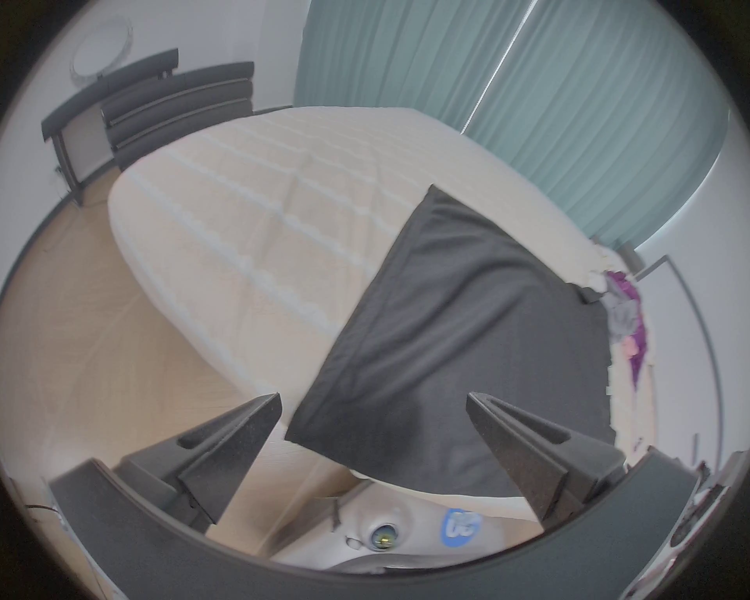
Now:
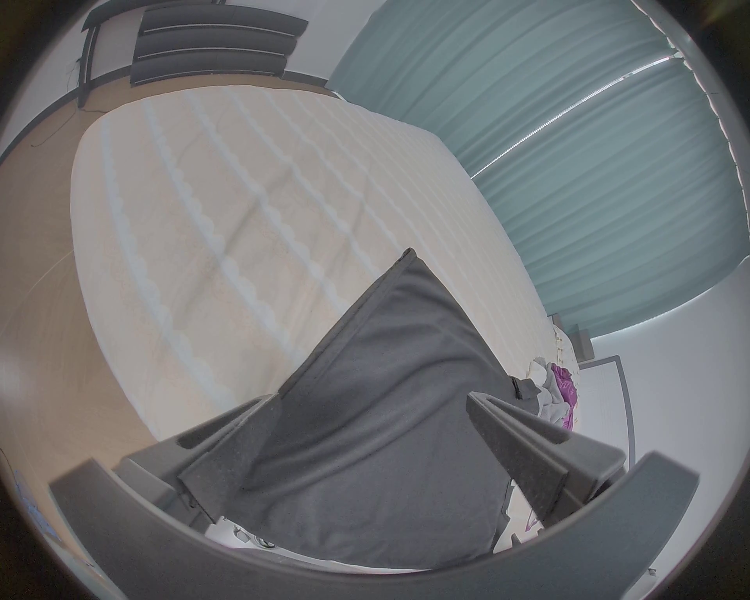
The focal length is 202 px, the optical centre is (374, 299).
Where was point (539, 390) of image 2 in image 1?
[602, 295]
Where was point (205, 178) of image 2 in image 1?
[246, 174]
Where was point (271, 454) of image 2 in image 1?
[371, 357]
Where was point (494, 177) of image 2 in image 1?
[483, 123]
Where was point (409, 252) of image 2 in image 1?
[432, 188]
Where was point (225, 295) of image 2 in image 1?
[295, 236]
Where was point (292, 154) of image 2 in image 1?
[306, 147]
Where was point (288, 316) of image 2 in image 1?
[352, 241]
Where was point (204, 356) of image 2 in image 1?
[289, 281]
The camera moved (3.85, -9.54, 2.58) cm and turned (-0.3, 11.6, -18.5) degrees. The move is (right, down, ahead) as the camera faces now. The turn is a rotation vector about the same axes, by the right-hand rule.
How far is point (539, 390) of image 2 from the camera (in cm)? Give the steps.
In image 1: (602, 295)
Lens distortion: too large to triangulate
Estimated depth ≈ 46.7 cm
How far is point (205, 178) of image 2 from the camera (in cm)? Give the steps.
In image 1: (246, 174)
Lens distortion: too large to triangulate
Estimated depth ≈ 17.0 cm
